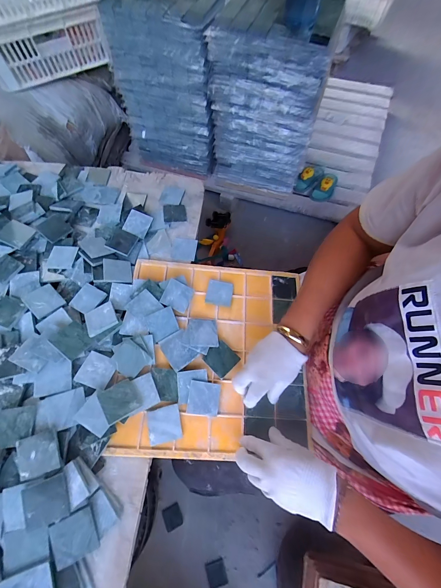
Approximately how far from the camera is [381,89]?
5.775 ft

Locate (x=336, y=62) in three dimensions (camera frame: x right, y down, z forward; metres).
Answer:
(0.800, -1.590, 1.748)

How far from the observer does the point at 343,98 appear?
5.631 feet

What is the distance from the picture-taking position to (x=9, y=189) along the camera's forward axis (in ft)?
1.86

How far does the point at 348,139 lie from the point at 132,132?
1146 millimetres

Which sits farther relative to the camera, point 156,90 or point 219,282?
point 156,90

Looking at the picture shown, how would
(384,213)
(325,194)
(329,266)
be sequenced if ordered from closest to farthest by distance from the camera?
(384,213) < (329,266) < (325,194)

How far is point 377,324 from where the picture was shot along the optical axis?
0.906ft

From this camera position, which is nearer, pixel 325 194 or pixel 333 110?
pixel 325 194

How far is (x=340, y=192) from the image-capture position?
114.6 cm

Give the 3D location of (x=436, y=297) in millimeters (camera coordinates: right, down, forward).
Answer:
(195, 3, 229)

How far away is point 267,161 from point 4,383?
1104 millimetres

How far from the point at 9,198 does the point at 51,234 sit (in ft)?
0.54

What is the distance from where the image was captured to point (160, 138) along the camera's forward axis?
1099 mm

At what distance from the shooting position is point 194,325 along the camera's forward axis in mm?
443

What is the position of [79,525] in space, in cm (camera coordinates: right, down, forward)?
(-18.7, 30.8, 33.9)

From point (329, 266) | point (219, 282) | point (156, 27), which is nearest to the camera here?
point (329, 266)

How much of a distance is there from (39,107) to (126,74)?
315 millimetres

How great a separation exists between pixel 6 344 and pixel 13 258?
160 mm

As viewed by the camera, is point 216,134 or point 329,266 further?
point 216,134

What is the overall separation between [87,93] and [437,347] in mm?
1324

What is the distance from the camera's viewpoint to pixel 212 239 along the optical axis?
1.12 meters

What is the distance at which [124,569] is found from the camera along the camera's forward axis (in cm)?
34.7
